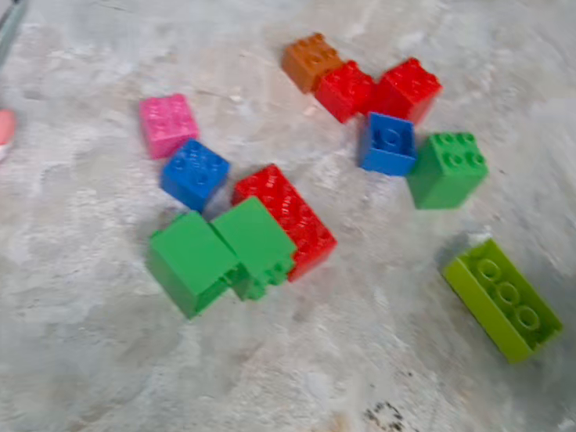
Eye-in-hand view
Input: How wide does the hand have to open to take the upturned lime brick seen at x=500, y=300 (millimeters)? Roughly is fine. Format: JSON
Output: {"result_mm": 41}
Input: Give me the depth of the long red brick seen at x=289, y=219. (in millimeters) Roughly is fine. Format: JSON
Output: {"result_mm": 311}
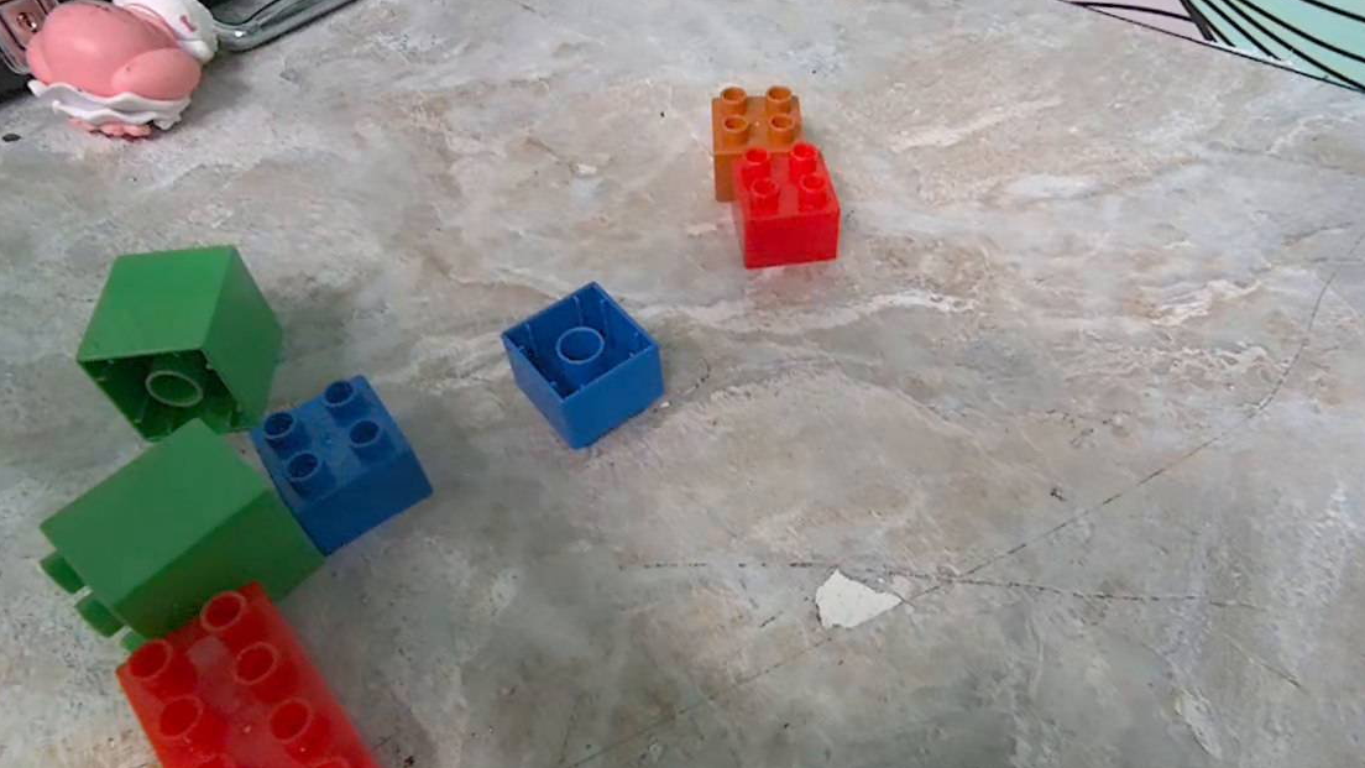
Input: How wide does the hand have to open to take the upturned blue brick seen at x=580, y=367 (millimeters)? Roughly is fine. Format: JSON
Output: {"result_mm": 36}
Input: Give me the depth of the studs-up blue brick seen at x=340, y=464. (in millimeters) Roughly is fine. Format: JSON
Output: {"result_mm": 212}
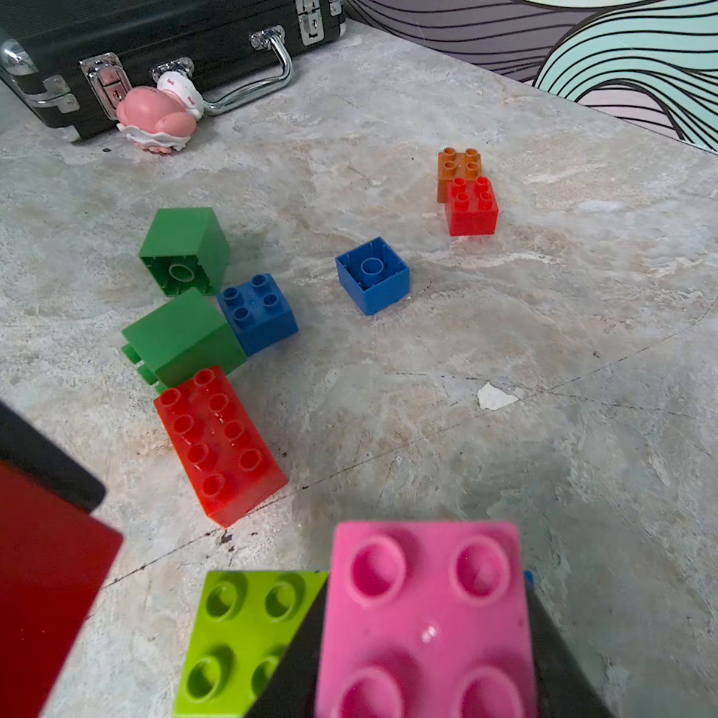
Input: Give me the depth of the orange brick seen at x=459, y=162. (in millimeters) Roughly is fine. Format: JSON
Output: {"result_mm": 311}
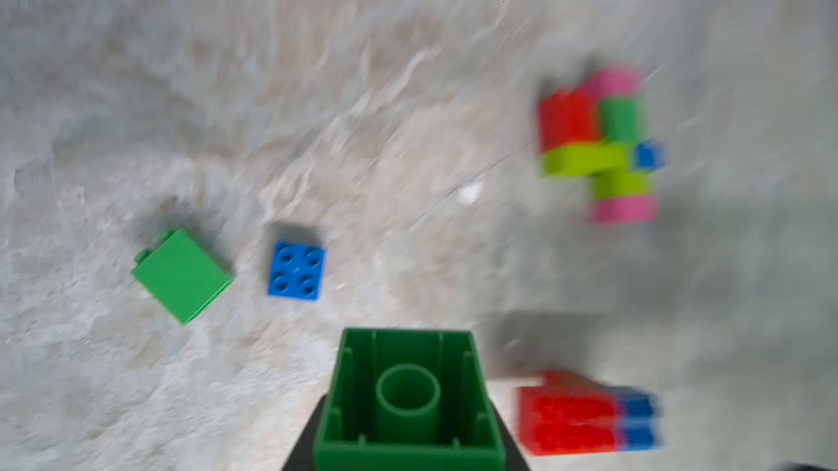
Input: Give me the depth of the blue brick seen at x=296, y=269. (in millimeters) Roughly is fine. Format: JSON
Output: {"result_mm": 235}
